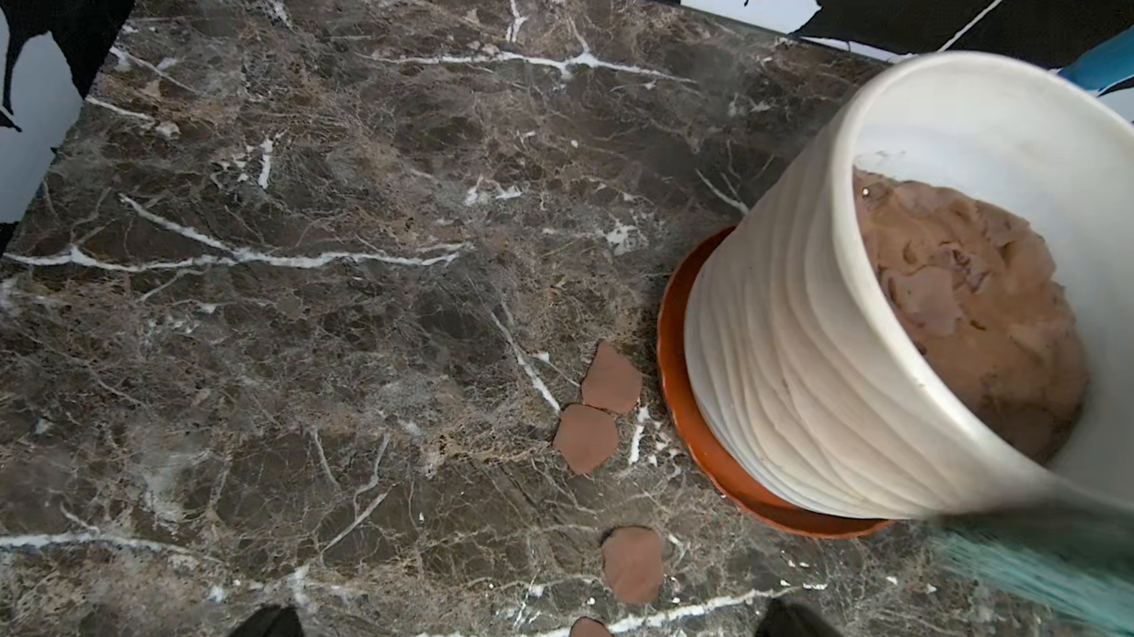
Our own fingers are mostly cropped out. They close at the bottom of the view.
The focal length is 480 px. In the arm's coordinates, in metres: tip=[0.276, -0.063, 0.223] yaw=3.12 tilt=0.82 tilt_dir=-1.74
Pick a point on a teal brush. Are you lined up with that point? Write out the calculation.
Teal brush: pixel (1062, 544)
Where the gripper would land if lowered vertically: (476, 566)
Error right in the image ~ 0.200 m
Error up in the image ~ 0.013 m
Image right, in the arm's axes = (cos(yaw), sin(yaw)) = (cos(3.12), sin(3.12)) = (-1.000, 0.022)
Image up, in the arm's axes = (-sin(yaw), cos(yaw)) = (-0.022, -1.000)
Move = error right * image right + error up * image up = 0.200 * (-1.000, 0.022) + 0.013 * (-0.022, -1.000) = (-0.200, -0.009) m
Goal = tip + move = (0.276, -0.063) + (-0.200, -0.009) = (0.076, -0.072) m
Length of the move = sqrt((-0.200)**2 + (-0.009)**2) = 0.200 m
Lined up (within 0.02 m)? 0.200 >= 0.02, so no
